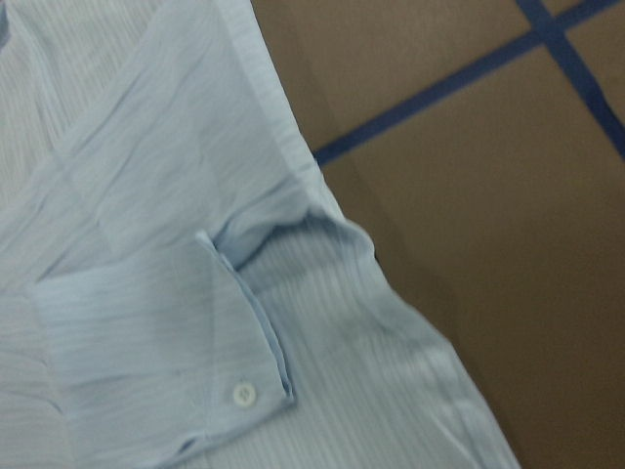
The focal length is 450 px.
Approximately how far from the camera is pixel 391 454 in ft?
0.530

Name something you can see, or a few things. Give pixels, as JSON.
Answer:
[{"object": "cuff", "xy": [177, 392]}]
